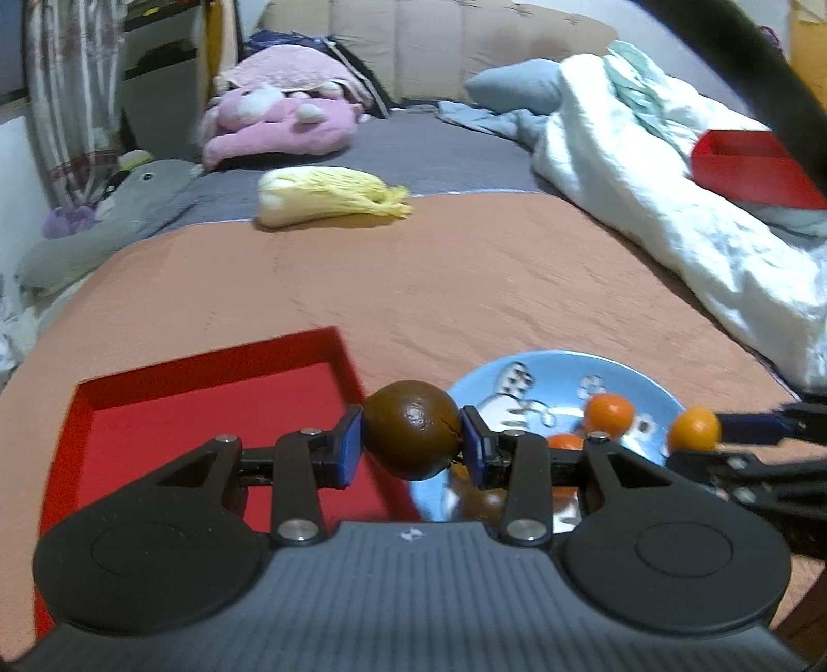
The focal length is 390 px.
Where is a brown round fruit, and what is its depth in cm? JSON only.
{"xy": [412, 429], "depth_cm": 13.3}
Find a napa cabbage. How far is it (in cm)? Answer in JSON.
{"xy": [331, 196], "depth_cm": 48.7}
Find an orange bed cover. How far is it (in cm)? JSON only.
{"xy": [465, 279], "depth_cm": 40.0}
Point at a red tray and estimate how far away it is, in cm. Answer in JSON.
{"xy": [206, 408], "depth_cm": 26.2}
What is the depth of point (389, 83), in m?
1.540
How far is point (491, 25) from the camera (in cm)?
142.8
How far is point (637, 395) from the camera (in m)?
0.253
